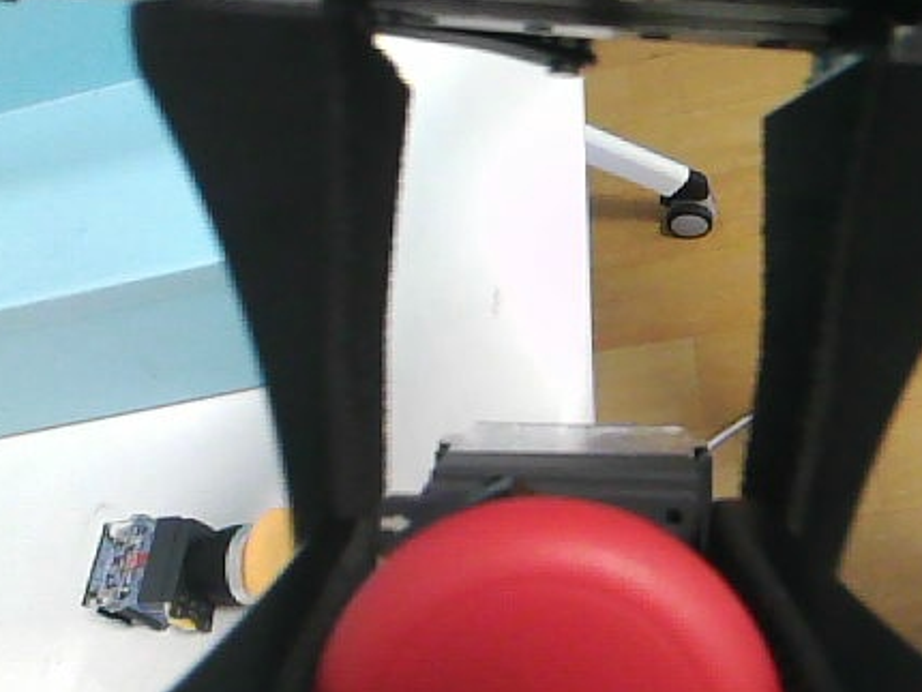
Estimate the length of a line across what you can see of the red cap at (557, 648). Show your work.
Real size ~ 3.4 cm
Endpoints: (326, 648), (766, 648)
Size in pixels = 766 - 326 = 440 px
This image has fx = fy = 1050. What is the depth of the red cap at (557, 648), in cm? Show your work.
Depth = focal length * real size / size in pixels = 1050 * 3.4 / 440 = 8.1 cm
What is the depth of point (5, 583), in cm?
44.0
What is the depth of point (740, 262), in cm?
141.4
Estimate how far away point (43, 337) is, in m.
0.406
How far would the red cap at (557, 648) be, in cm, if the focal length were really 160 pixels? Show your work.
Depth = focal length * real size / size in pixels = 160 * 3.4 / 440 = 1.2 cm
